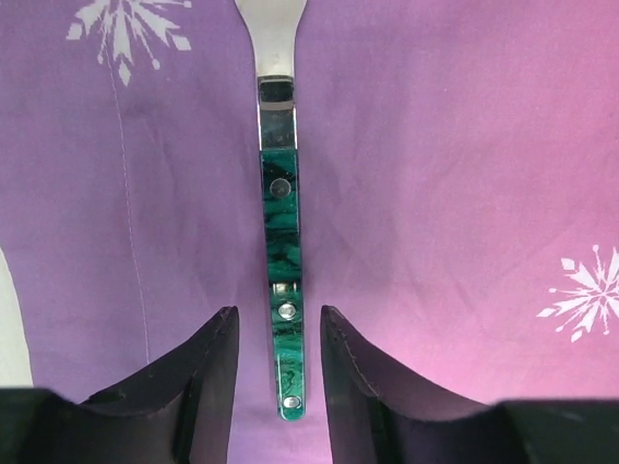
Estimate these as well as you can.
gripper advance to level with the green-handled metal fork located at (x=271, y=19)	0.047 m.
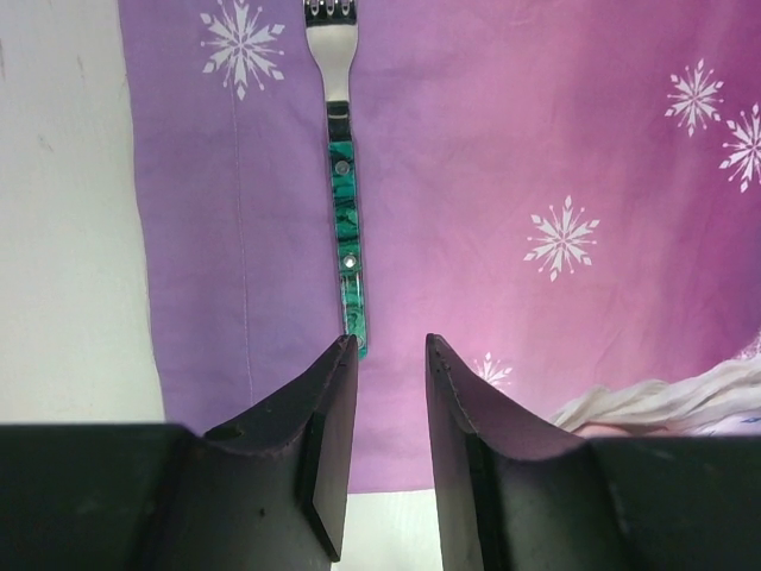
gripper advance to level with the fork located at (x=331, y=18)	0.143 m.
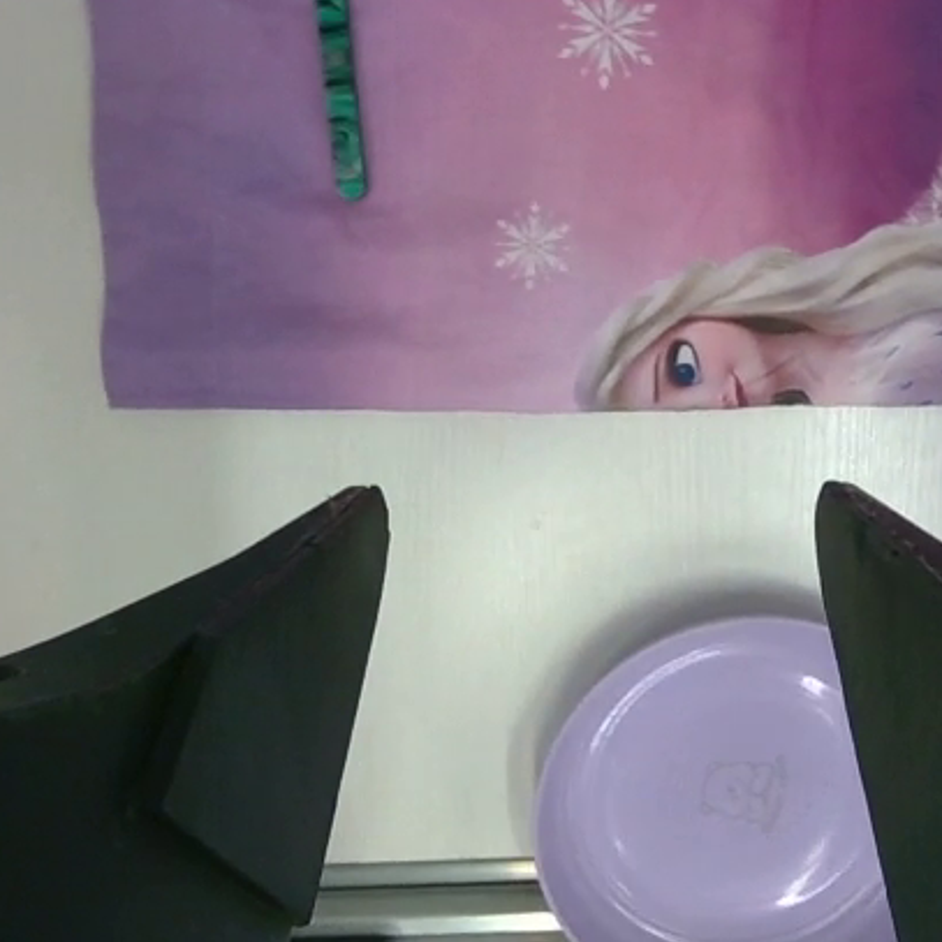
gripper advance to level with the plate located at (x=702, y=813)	0.043 m.
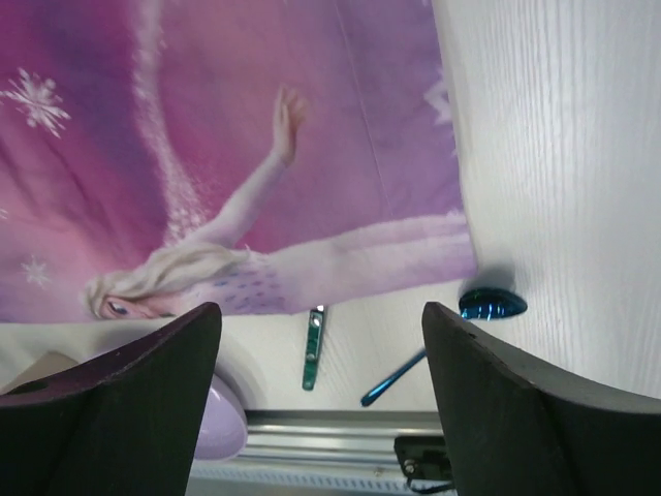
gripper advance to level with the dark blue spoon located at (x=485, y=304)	0.075 m.
